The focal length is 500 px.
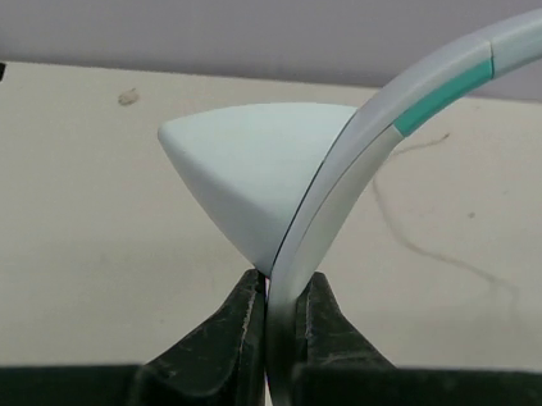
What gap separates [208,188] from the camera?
0.134 metres

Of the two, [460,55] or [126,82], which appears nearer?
[460,55]

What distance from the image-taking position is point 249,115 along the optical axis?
131 mm

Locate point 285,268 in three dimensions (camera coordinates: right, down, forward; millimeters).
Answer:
(4, 16, 121)

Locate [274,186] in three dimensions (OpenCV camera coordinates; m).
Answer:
(0.001, -0.004, 0.122)

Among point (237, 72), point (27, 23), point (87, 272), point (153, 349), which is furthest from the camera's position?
point (237, 72)

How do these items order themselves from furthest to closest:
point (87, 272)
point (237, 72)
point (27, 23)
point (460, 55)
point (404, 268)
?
point (237, 72)
point (27, 23)
point (404, 268)
point (87, 272)
point (460, 55)

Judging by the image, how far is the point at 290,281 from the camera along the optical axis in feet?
0.398

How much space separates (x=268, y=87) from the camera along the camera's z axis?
713 millimetres

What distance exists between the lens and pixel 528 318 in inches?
22.40

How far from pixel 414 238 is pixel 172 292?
0.966 feet

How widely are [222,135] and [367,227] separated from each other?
1.632 ft

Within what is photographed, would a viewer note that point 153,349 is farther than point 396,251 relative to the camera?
No

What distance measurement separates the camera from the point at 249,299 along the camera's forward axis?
0.119 meters

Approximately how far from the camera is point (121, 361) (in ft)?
1.596

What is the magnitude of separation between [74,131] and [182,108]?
0.134 meters

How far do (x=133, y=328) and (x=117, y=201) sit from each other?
15.2 cm

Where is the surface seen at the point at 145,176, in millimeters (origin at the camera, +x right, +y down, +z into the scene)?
(-147, -31, 606)

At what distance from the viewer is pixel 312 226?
117 millimetres

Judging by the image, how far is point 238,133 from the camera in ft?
0.426

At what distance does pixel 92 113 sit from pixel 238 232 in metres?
0.570

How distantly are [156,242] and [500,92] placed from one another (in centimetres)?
57.0

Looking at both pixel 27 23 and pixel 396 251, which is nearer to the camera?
pixel 396 251
